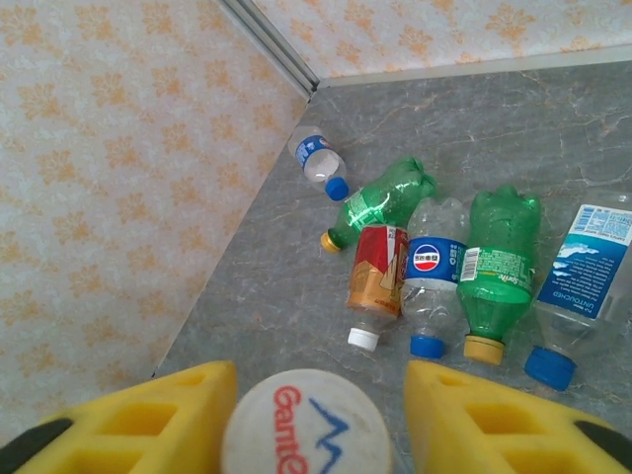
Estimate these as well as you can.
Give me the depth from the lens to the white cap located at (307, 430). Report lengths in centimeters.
7.0
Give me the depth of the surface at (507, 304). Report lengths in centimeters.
31.8
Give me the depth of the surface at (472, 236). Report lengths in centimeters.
35.7
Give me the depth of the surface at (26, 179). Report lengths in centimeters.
54.9
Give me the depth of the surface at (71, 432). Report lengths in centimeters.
6.0
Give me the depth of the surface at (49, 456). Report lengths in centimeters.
5.5
